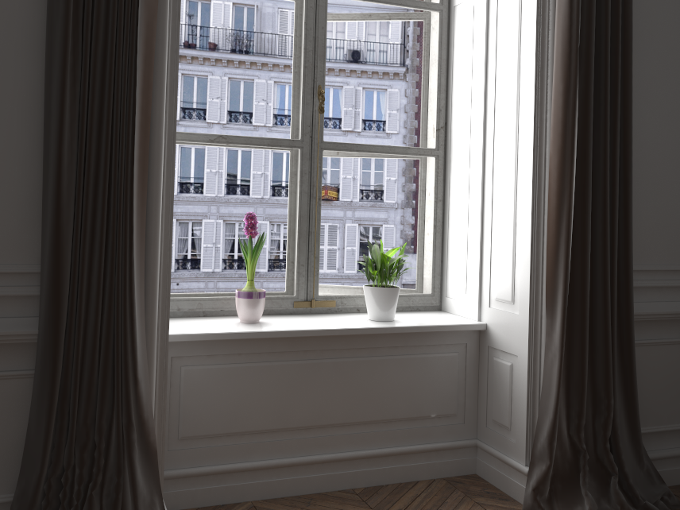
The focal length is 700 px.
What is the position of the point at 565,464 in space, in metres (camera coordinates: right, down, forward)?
(0.89, 0.82, 2.89)

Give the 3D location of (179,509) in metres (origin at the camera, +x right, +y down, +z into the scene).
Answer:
(-0.63, 0.99, 2.82)

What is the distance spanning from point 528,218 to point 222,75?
12.3 ft

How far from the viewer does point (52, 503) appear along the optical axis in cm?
219

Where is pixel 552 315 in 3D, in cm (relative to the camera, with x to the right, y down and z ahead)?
(85, 24, 288)

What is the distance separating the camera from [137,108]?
7.21 feet

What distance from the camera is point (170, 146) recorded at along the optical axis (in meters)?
2.35

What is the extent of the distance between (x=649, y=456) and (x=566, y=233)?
114 cm

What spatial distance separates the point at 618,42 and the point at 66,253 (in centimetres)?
230

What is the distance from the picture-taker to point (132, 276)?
7.45 feet

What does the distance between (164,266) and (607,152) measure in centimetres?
181

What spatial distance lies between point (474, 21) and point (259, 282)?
3473 millimetres

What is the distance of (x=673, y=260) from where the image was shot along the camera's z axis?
3.27m

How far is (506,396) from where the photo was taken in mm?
3127

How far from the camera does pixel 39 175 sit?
87.2 inches

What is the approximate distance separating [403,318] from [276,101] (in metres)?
3.36

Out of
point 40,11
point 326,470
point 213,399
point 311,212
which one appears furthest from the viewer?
point 311,212

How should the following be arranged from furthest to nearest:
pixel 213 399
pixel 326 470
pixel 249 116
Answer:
pixel 249 116, pixel 326 470, pixel 213 399

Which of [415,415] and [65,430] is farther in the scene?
[415,415]

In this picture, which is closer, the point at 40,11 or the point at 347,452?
the point at 40,11

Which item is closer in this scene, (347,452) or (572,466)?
(572,466)

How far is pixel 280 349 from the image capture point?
2.95 meters

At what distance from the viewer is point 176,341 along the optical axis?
9.11ft
